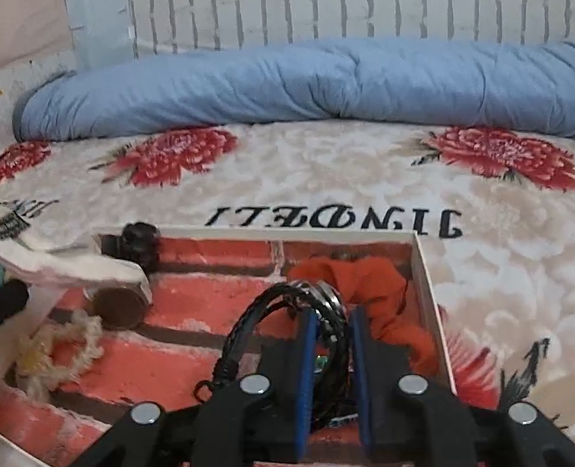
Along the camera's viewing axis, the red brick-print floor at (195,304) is 28.2 centimetres out.
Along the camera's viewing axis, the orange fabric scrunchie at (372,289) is 20.9 centimetres out.
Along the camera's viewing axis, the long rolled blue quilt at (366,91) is 61.7 centimetres out.
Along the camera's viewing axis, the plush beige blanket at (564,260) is 26.1 centimetres out.
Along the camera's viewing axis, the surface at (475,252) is 30.2 centimetres out.
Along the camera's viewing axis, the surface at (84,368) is 21.3 centimetres out.
